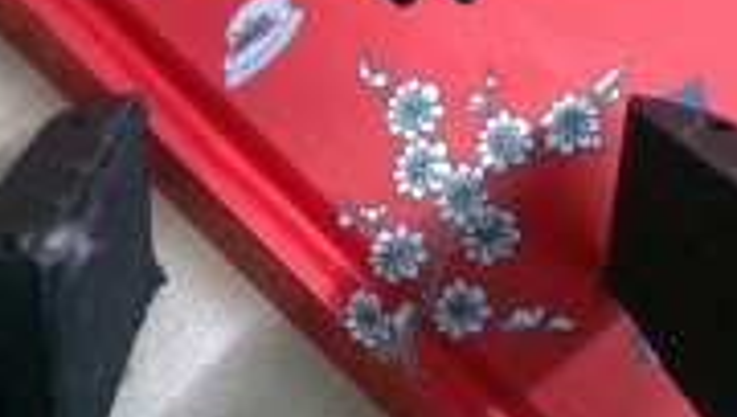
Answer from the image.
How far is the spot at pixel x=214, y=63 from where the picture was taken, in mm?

Roughly 93 millimeters from the viewpoint.

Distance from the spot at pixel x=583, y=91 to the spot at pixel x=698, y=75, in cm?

Close to 1.5 centimeters.

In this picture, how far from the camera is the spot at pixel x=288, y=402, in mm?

Close to 110 millimeters.

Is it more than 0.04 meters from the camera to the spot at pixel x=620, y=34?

Yes.

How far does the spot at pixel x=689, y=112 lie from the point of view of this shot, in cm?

It's about 9.0 centimeters away.

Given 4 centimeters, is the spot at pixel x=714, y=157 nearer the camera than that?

No.

